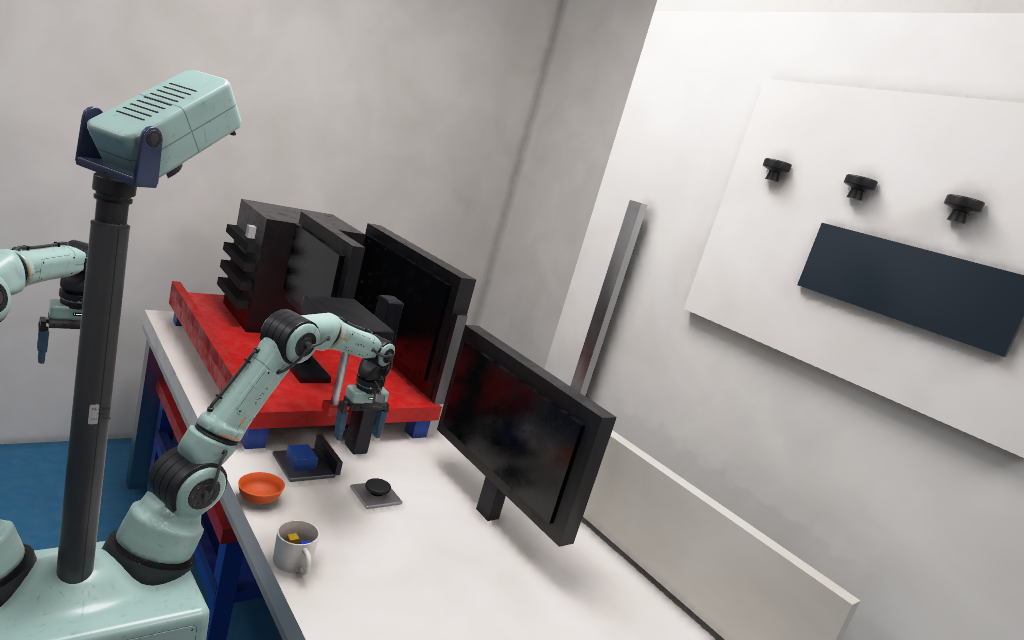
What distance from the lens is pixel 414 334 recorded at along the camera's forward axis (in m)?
2.252

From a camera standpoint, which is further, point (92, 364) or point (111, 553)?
point (111, 553)

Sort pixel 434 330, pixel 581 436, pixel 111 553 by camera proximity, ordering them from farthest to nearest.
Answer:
1. pixel 434 330
2. pixel 581 436
3. pixel 111 553

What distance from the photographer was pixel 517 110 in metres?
3.679

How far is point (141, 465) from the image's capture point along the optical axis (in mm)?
2701

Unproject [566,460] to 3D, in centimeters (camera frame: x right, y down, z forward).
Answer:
(13.1, 33.7, 155.9)

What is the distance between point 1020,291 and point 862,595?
0.747 meters

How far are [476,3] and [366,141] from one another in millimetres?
909

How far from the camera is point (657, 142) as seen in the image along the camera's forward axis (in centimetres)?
202.2

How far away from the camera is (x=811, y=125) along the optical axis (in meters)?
1.617

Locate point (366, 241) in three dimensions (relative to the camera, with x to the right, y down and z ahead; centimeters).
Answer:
(-57.7, -31.1, 257.3)

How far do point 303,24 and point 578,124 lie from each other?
4.669 ft

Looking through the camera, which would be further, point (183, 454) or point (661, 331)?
point (661, 331)

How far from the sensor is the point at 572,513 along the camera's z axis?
5.133 ft

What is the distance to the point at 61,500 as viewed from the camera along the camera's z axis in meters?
2.533

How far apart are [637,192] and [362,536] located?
1303 millimetres

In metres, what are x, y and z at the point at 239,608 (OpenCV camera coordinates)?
(-0.950, 1.006, 2.263)

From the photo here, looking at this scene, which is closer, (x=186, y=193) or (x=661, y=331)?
(x=661, y=331)

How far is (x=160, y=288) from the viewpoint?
2.908m

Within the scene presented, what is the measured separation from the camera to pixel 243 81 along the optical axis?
9.211ft

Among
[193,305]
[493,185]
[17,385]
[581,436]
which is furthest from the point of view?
[493,185]

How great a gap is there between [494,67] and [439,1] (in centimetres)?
45.2

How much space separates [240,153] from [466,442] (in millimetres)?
1855
